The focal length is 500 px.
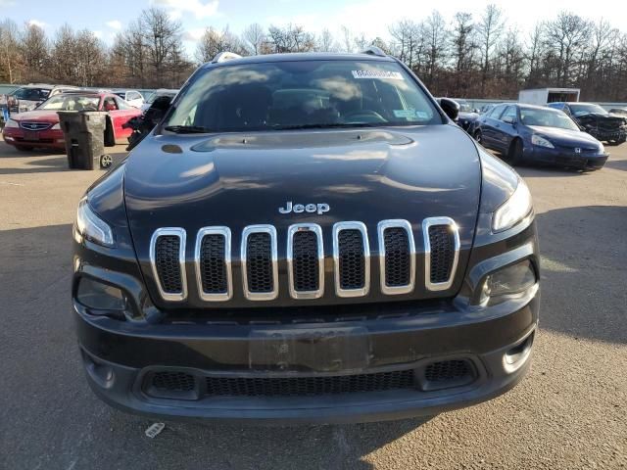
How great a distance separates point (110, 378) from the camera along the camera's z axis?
1923mm

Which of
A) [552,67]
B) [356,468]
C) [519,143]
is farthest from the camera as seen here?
[552,67]

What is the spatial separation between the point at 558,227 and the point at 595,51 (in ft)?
228

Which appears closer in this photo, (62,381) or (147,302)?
(147,302)

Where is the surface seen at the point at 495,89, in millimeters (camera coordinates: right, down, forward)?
(23338, -18683, 63875)

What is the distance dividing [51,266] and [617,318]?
185 inches

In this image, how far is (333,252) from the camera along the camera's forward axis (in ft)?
5.74

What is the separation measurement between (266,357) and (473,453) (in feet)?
3.62

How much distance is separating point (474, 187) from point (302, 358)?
0.98m

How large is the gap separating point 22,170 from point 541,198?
994 centimetres

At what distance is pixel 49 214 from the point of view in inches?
259

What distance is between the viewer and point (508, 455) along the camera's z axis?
7.11 feet

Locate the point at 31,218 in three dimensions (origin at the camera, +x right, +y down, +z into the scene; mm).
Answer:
(-3606, -207, 6367)

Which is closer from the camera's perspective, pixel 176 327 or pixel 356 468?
pixel 176 327

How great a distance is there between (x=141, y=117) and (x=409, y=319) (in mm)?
2907

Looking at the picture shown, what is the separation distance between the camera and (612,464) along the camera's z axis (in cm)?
209

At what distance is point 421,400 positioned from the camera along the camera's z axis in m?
1.83

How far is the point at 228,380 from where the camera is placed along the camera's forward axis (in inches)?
72.3

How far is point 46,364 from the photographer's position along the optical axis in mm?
2914

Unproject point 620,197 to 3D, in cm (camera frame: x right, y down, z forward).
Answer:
(521, -64, 844)

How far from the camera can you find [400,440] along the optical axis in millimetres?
2277

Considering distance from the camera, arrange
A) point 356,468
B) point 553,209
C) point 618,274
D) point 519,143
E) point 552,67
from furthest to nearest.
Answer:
point 552,67 > point 519,143 > point 553,209 > point 618,274 > point 356,468

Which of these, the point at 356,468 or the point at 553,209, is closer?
the point at 356,468
